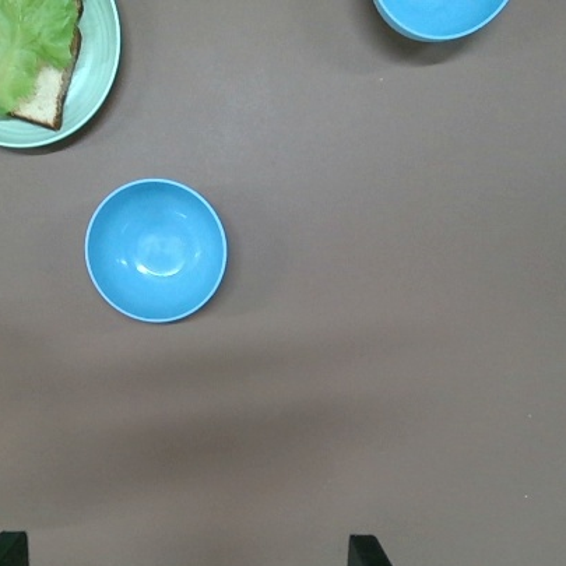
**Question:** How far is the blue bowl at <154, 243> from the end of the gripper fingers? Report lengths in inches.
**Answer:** Roughly 16.7 inches

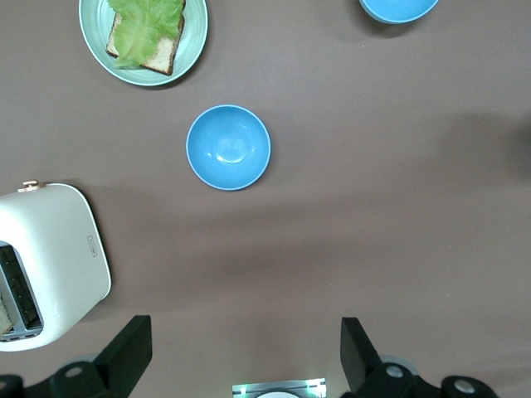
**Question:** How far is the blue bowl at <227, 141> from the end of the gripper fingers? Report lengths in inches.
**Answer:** Roughly 16.6 inches

